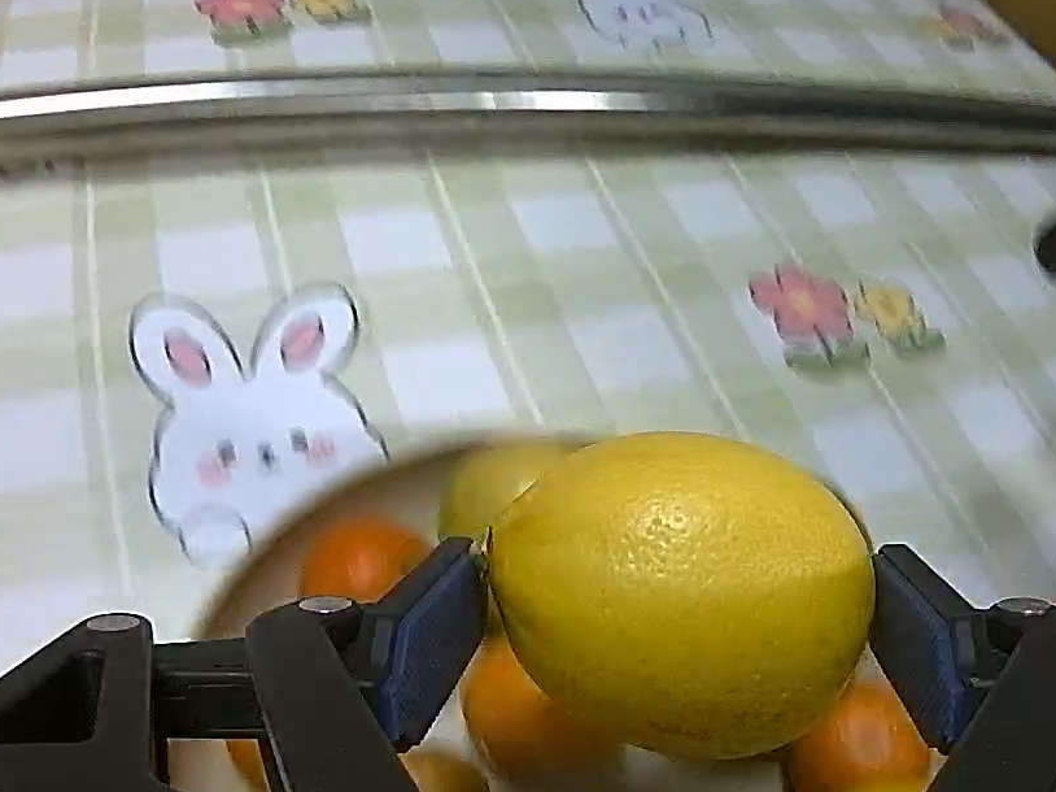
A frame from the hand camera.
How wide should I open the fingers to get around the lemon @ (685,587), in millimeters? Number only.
56
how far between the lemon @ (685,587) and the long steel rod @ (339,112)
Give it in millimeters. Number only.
265
